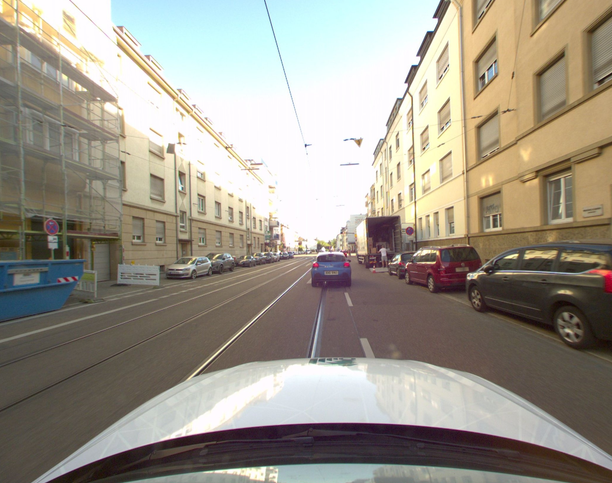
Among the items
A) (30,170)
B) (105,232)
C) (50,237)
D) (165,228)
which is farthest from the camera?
(165,228)

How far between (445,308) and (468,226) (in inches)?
374

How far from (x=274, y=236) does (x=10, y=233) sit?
53178 mm

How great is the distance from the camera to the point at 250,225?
46.0 metres

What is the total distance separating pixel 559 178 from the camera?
29.4 ft

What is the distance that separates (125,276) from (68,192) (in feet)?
15.3

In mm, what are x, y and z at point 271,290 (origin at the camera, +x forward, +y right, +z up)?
(11354, -1329, -1904)

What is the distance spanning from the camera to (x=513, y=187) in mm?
10945

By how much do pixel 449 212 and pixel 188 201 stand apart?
70.7 feet

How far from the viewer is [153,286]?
14961 mm

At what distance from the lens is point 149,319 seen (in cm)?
701

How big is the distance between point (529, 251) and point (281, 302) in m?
6.26

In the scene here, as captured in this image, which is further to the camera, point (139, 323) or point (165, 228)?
point (165, 228)

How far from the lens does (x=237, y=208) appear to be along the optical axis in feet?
131

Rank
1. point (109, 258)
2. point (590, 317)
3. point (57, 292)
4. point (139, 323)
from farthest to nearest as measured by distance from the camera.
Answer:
1. point (109, 258)
2. point (57, 292)
3. point (139, 323)
4. point (590, 317)

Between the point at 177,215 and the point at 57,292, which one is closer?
the point at 57,292

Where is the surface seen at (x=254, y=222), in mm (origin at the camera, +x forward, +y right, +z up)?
(48970, -8469, 3052)

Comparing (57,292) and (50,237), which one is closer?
(57,292)

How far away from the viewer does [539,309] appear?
4.66 m

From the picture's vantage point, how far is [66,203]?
12459 mm

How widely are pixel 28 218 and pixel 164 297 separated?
709 centimetres

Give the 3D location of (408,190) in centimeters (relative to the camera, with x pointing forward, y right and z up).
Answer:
(2651, 971, 478)

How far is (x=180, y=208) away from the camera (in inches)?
994
